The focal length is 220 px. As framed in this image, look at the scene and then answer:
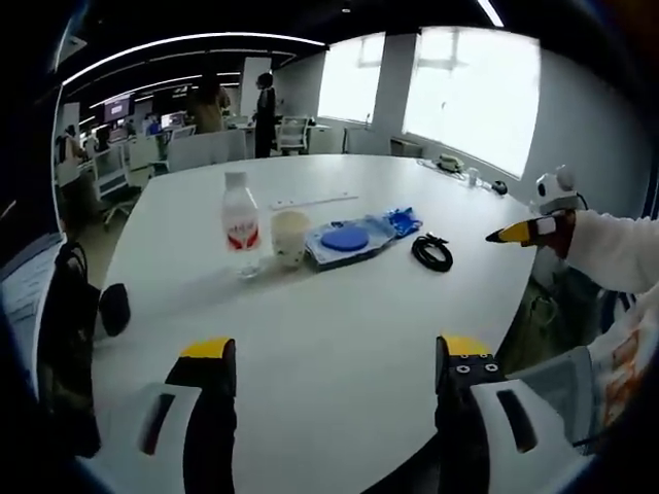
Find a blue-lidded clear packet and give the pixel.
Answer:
[351, 240]

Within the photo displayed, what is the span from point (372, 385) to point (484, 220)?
818 millimetres

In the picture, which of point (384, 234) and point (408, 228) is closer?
point (384, 234)

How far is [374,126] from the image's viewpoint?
304.3cm

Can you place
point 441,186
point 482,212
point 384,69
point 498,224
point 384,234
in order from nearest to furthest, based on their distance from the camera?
point 384,234, point 498,224, point 482,212, point 441,186, point 384,69

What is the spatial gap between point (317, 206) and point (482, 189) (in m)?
1.30

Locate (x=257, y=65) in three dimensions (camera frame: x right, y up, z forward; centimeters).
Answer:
(-208.4, 478.4, 403.2)

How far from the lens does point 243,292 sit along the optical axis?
12.36 inches

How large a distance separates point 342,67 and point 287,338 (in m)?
4.65

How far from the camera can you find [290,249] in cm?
35.2

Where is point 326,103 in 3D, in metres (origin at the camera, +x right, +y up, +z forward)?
(-0.190, 2.945, 3.848)

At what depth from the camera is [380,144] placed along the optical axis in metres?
1.69

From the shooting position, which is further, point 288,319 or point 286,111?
point 286,111

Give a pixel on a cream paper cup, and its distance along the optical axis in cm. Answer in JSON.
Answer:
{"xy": [288, 237], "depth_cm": 33.6}

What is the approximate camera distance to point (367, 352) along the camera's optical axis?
0.26 meters

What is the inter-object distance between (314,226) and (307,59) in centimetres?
573.9

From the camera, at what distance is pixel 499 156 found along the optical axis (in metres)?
1.73

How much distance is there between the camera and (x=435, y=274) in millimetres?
415

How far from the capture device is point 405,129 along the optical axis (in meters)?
2.64
